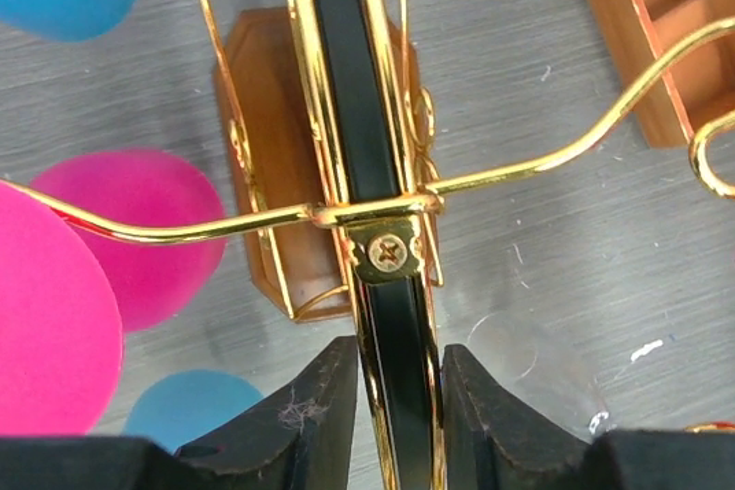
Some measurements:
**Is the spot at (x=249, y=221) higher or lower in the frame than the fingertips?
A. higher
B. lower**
A

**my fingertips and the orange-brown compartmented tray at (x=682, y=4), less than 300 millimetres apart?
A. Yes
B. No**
B

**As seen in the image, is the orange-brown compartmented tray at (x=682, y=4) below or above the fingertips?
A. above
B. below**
A

